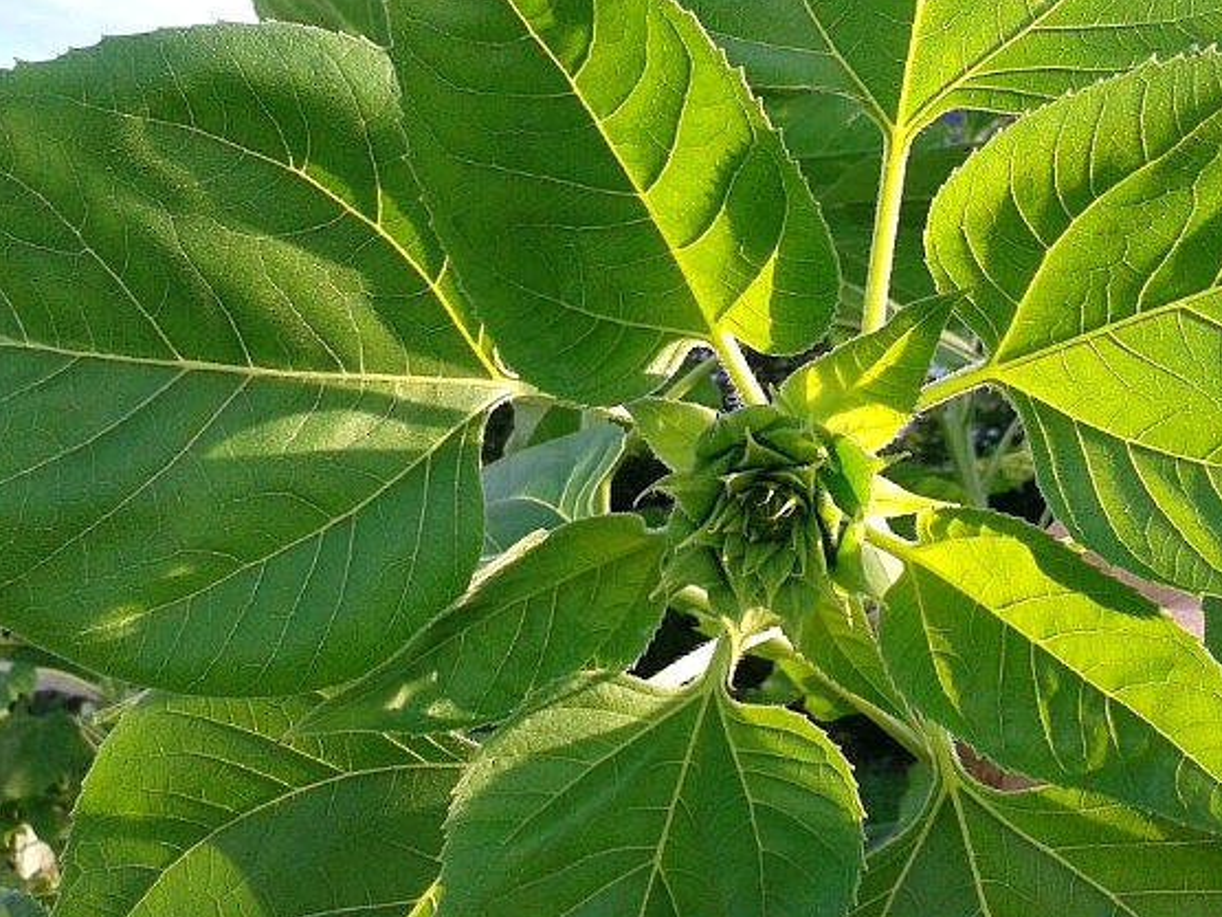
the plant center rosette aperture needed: 53 millimeters
